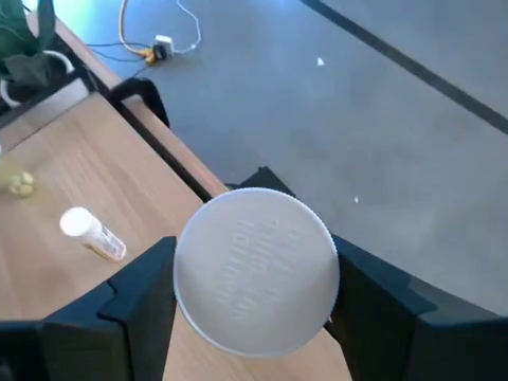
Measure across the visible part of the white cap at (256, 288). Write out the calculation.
Actual size ~ 4.6 cm
Edge pixels: (256, 187), (256, 357)
Size in pixels = 357 - 187 = 170 px
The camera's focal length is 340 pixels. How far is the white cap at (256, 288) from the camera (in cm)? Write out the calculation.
Distance from the camera = focal length * actual size / size in pixels = 340 * 4.6 / 170 = 9.2 cm
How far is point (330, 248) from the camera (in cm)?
9.3
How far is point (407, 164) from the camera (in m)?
1.347
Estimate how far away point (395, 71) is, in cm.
154.3
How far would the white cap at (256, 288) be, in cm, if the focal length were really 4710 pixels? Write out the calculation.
Distance from the camera = focal length * actual size / size in pixels = 4710 * 4.6 / 170 = 127.4 cm
